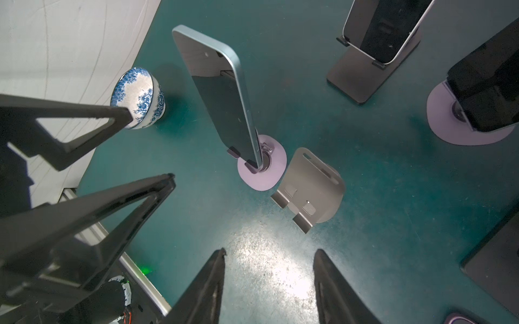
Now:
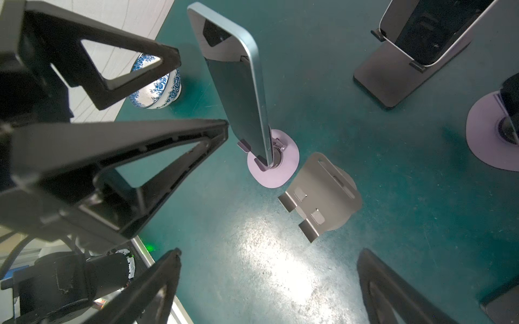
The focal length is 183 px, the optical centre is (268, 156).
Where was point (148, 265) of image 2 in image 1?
[145, 288]
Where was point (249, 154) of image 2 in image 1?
[239, 159]
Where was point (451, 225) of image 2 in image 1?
[426, 200]
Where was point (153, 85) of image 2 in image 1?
[136, 106]
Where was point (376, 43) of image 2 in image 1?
[343, 48]
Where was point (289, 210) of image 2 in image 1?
[283, 206]
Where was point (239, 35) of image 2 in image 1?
[222, 50]
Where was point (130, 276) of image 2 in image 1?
[126, 303]
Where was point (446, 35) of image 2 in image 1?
[397, 37]
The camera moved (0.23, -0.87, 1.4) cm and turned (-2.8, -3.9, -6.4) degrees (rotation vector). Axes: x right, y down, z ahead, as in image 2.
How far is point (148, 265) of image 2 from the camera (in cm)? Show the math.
Match in image 1: (145, 288)
Lens distortion: small, but non-square pixels can throw off triangulation
Depth ≈ 35.6 cm
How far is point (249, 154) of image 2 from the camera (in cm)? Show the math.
Match in image 1: (239, 159)
Lens distortion: small
Corrected for the turn = (239, 159) rotated by (2.8, 3.9, 6.4) degrees = (252, 148)
Shift in y = 148 - 154 = -6 px, too small to triangulate
Depth ≈ 30.5 cm
